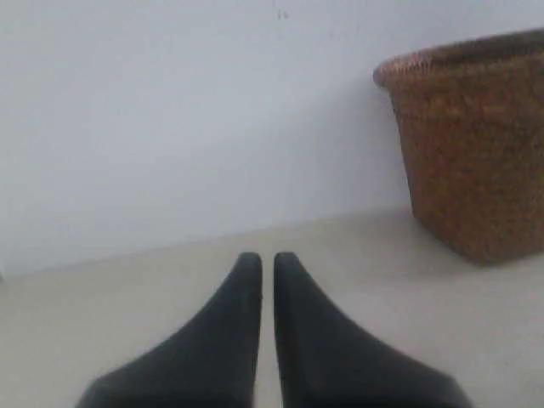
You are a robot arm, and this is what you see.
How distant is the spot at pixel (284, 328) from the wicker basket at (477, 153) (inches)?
~17.8 inches

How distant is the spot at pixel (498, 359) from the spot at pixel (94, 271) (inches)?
~21.9 inches

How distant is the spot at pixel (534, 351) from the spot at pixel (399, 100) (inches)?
~11.6 inches

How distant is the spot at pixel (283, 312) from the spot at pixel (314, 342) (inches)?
~0.6 inches

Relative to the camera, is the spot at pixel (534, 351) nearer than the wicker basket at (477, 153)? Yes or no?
yes

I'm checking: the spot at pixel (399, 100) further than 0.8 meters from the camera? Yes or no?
no

